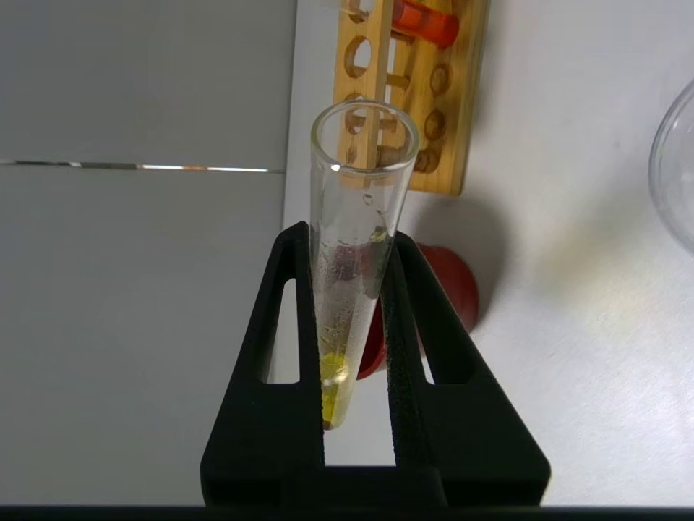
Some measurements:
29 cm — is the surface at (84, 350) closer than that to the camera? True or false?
False
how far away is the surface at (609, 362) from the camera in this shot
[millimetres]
~254 mm
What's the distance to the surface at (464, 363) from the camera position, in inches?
~3.5 in
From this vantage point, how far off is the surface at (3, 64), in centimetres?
~31.8 cm
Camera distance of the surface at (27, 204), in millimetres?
~350 mm
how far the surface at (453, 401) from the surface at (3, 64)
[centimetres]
~39.7 cm
